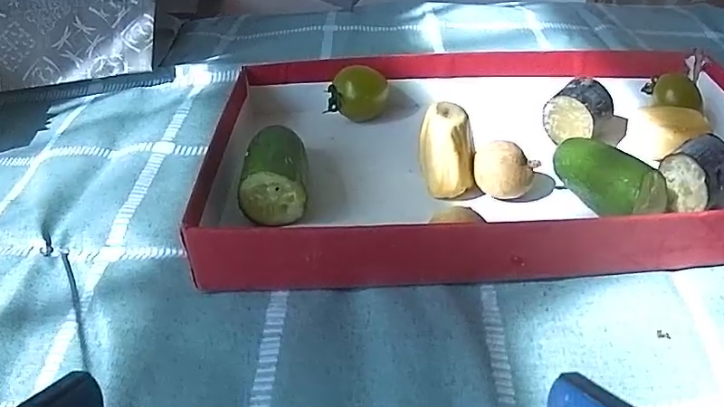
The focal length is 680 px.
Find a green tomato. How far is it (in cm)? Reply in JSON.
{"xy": [359, 89], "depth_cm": 39.9}
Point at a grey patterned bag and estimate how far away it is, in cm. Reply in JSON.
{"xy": [63, 4], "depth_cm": 48.9}
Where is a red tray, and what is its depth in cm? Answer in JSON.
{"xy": [370, 237], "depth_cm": 26.9}
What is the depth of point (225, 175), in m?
0.348
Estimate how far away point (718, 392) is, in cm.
21.7
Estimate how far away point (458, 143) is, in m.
0.322
